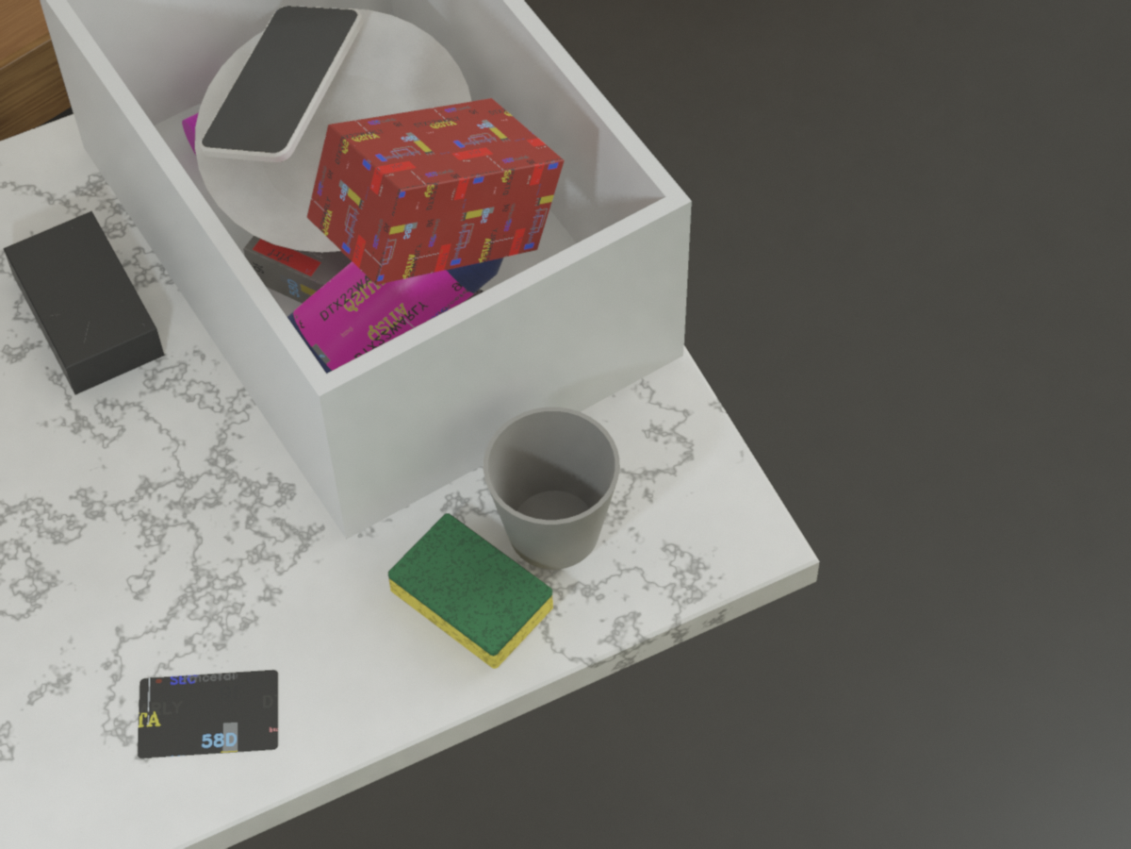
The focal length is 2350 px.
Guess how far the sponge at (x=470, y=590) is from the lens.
1.46 metres
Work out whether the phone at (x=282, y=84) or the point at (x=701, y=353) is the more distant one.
the point at (x=701, y=353)
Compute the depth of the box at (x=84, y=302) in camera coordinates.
1.57 metres
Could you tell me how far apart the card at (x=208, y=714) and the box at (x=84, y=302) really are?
0.31 metres
